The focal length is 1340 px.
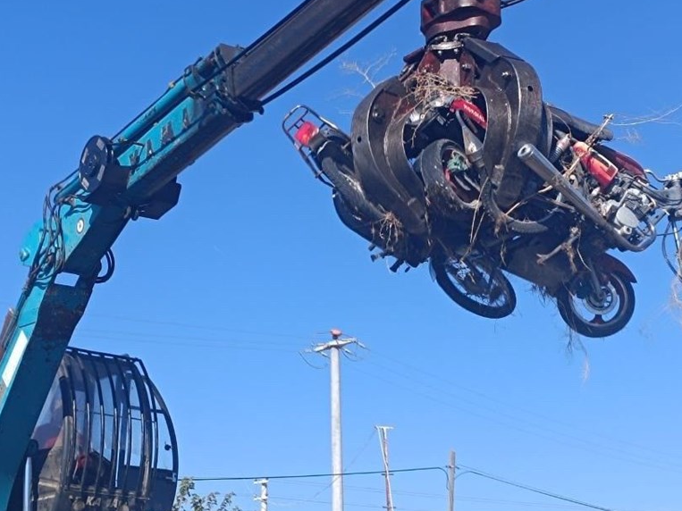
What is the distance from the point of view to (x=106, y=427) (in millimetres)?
10995

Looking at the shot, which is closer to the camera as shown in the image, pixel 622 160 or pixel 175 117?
pixel 622 160

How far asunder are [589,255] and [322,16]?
2.55 meters

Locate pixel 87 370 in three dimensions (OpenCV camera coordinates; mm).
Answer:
(-2129, 963, 11299)

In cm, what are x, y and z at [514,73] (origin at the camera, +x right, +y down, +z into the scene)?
(110, -116, 849)

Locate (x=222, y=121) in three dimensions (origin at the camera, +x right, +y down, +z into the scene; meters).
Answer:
(-0.92, -1.04, 10.34)

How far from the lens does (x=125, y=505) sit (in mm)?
11038

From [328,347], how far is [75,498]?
891 inches

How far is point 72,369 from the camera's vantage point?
442 inches

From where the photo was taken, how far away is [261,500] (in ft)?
128

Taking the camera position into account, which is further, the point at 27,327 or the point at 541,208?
the point at 27,327

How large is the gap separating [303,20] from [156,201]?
2235mm

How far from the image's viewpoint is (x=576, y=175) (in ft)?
28.8

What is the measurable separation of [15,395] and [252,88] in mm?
3272

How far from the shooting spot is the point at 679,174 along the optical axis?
882cm

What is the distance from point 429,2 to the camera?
930 centimetres

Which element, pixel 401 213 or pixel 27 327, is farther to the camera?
pixel 27 327

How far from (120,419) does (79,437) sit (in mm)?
427

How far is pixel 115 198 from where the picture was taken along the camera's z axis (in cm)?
1097

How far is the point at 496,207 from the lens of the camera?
8552 millimetres

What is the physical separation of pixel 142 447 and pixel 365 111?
3.77 metres
